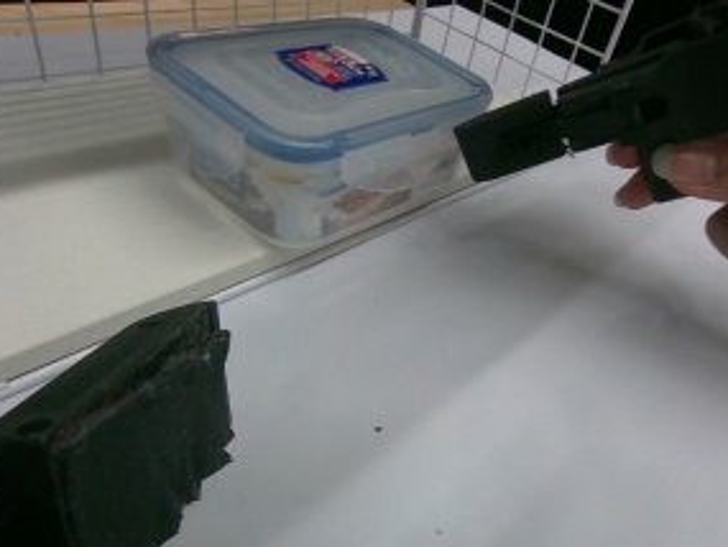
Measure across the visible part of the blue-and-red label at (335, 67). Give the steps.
Actual size ≈ 4.0 cm
Endpoints: (286, 48), (374, 83)
Apparent size = sqrt((374 - 286)^2 + (83 - 48)^2) = 95 px
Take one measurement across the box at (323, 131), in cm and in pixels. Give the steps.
Actual size ≈ 11.8 cm
Endpoints: (173, 146), (465, 118)
Apparent size = sqrt((465 - 173)^2 + (146 - 118)^2) = 293 px
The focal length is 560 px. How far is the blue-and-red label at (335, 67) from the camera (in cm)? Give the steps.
Depth = focal length * actual size / apparent size = 560 * 4.0 / 95 = 23.6 cm
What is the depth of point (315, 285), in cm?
22.6
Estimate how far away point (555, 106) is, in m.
0.198
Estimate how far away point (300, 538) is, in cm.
15.2
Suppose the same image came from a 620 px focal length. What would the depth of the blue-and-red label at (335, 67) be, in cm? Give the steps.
Depth = focal length * actual size / apparent size = 620 * 4.0 / 95 = 26.1 cm
